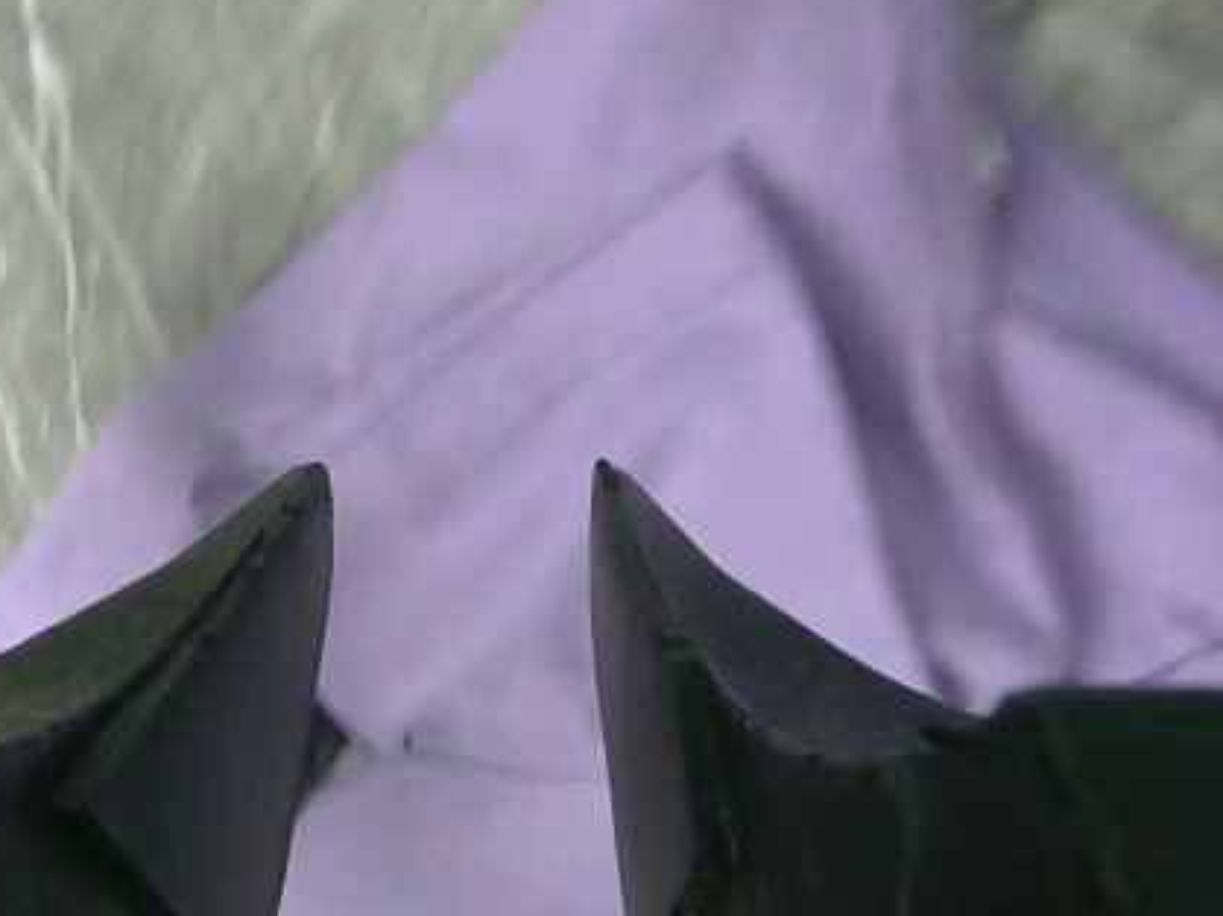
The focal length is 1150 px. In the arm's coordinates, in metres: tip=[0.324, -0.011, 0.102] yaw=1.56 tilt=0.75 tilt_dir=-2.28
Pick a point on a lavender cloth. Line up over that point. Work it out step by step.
Lavender cloth: pixel (750, 241)
Where the gripper would land: (732, 305)
Error right in the picture ≈ 0.002 m
Error up in the picture ≈ 0.013 m
Picture right, in the arm's axes = (cos(yaw), sin(yaw)) = (cos(1.56), sin(1.56)) = (0.011, 1.000)
Picture up, in the arm's axes = (-sin(yaw), cos(yaw)) = (-1.000, 0.011)
Move = error right · picture right + error up · picture up = 0.002 · (0.011, 1.000) + 0.013 · (-1.000, 0.011) = (-0.013, 0.002) m
Target = tip + move = (0.324, -0.011) + (-0.013, 0.002) = (0.311, -0.009) m
Distance to move = √((-0.013)² + 0.002²) = 0.013 m
Lined up to begin with (within 0.02 m)? 0.013 < 0.02, so yes
